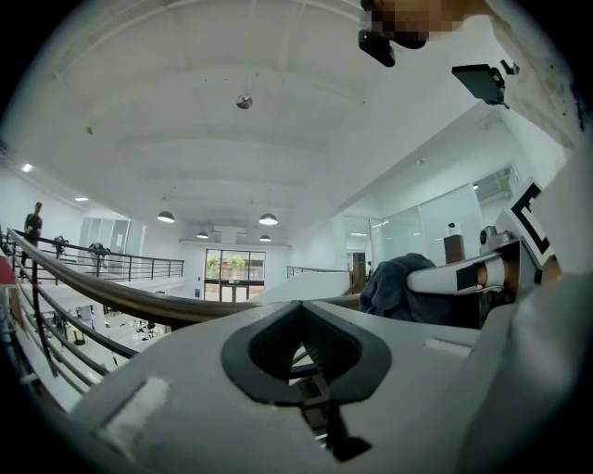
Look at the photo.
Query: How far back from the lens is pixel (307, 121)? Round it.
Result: 228 cm.
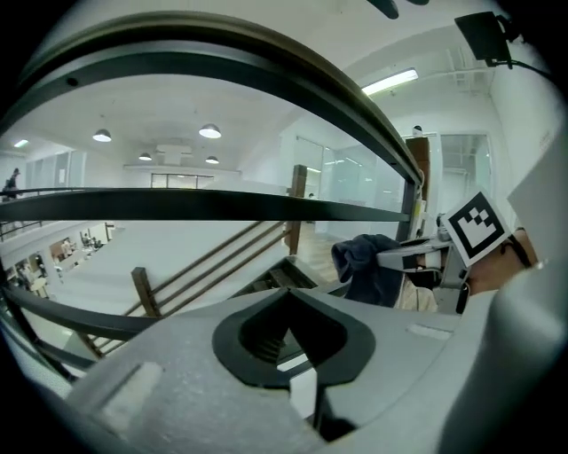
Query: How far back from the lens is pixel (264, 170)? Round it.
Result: 326 cm.
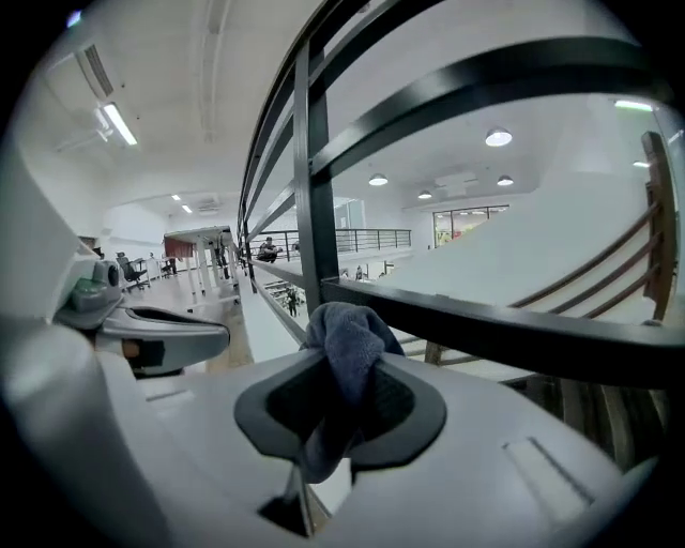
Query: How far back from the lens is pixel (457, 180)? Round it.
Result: 433 cm.
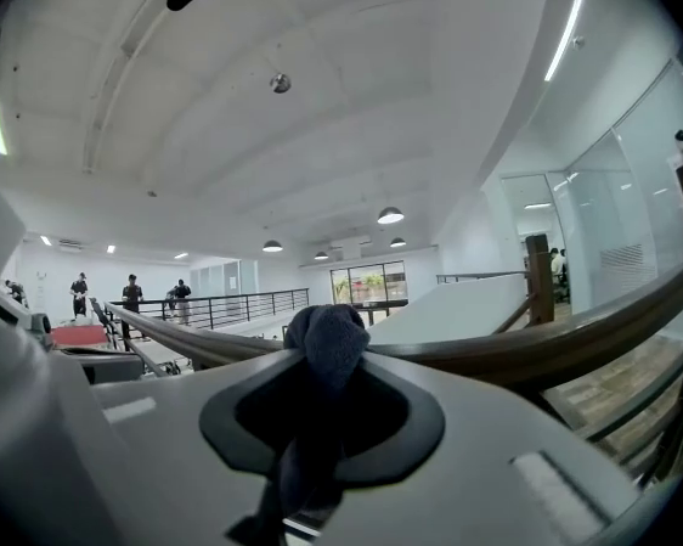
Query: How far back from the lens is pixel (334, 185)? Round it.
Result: 415 cm.
